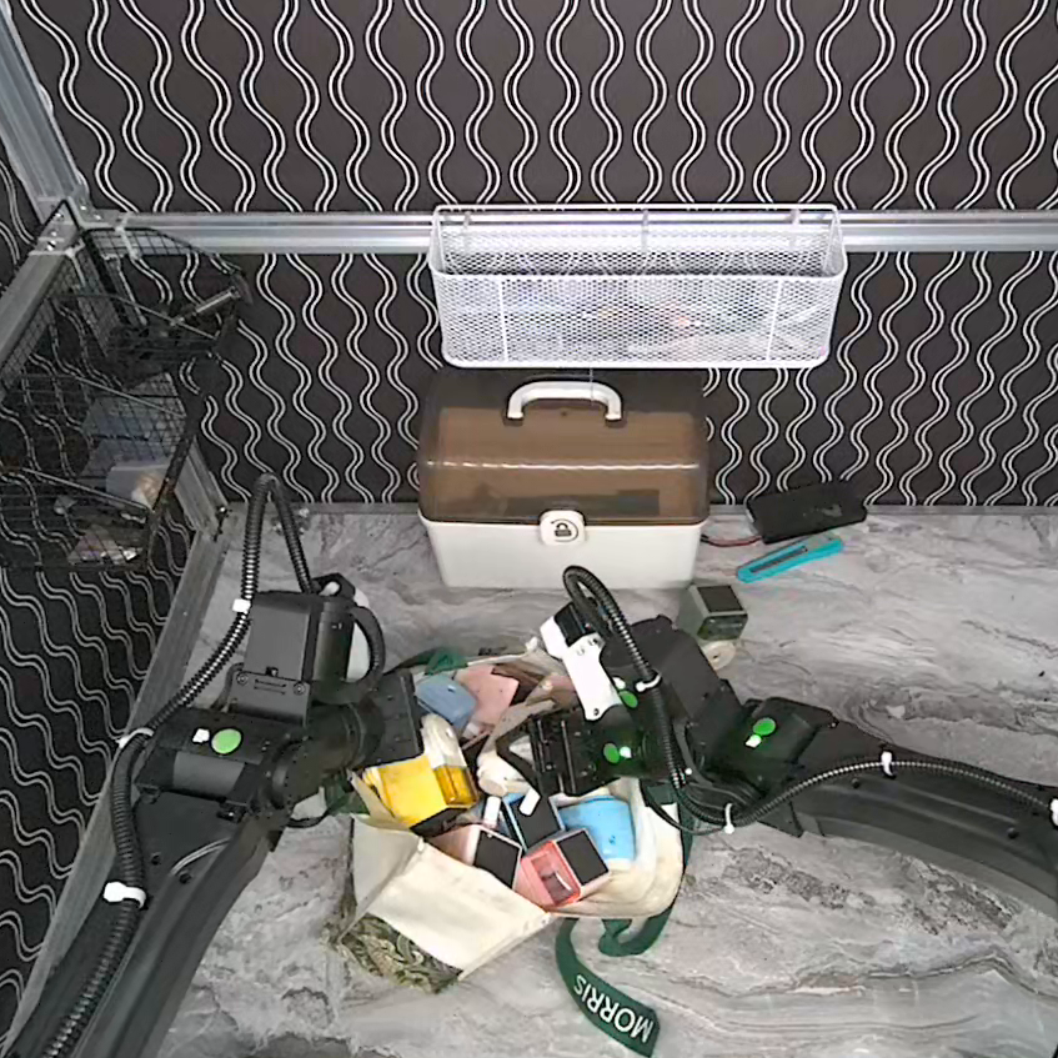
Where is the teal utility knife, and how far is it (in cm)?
(802, 555), 116.6 cm
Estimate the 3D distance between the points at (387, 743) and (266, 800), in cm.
17.6
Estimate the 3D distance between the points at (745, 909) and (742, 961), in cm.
4.9
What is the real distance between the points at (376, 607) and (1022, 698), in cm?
75.5
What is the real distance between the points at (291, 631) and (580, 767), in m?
0.251
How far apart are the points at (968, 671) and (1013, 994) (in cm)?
36.0
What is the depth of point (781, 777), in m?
0.579
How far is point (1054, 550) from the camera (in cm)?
118.5
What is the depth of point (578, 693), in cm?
72.8
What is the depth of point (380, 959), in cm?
82.4
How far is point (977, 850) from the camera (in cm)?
50.5
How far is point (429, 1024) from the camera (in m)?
0.830
